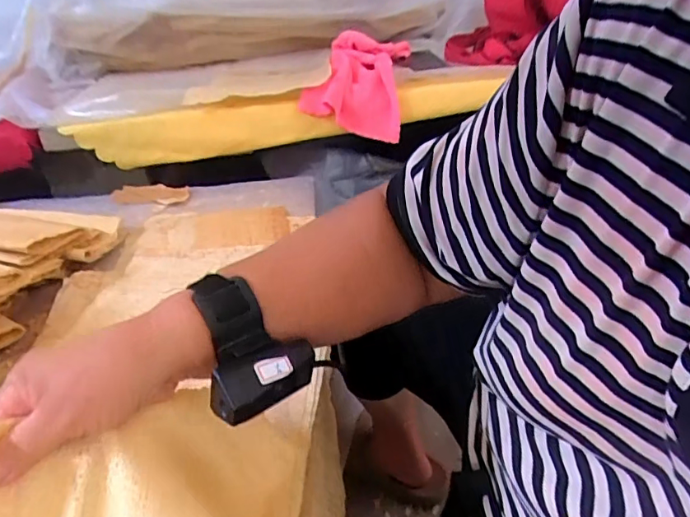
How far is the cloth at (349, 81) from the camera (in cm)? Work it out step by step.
Endpoints: (298, 101), (400, 123)
Real span ≈ 18.8 cm
Apparent span = sqrt((400 - 298)^2 + (123 - 101)^2) = 104 px
Focal length ≈ 500 px
Depth = focal length * real span / apparent span = 500 * 18.8 / 104 = 90.4 cm
